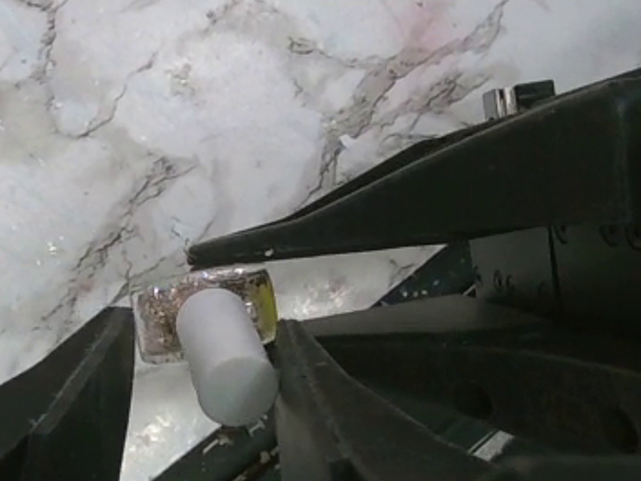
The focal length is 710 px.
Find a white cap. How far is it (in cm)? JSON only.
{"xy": [233, 374], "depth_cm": 13.4}
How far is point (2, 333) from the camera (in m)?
0.32
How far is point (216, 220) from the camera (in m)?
0.34
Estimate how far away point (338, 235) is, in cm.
15.8
